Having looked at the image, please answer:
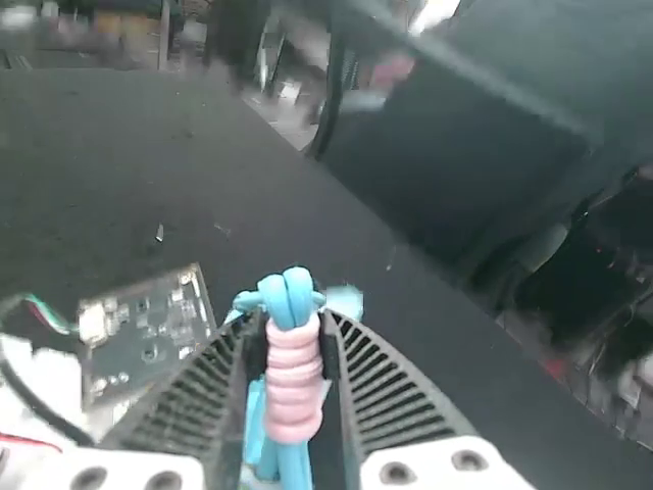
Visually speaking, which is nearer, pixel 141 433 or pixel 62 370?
pixel 141 433

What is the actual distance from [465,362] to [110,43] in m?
2.12

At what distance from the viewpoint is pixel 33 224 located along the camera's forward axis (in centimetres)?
38.7

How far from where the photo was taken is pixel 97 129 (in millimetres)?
505

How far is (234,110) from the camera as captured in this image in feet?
2.05

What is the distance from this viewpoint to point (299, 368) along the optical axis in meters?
0.12

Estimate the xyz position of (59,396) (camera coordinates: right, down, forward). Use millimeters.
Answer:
(-177, 97, 296)

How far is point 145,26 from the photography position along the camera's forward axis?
6.782 ft

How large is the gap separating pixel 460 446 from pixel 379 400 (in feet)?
0.06

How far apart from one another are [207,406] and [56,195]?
406 mm

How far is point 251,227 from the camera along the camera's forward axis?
1.554 feet

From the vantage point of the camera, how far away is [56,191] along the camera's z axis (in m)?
0.42

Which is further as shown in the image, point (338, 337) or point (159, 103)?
point (159, 103)

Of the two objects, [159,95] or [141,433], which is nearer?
[141,433]

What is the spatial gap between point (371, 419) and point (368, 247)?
426 mm

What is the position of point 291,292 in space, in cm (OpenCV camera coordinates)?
(-1.1, 1.2, 12.0)

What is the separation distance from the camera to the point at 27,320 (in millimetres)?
326

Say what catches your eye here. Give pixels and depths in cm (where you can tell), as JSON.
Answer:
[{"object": "blue cord", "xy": [287, 291]}, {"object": "pink coil", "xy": [293, 379], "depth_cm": 11.9}]
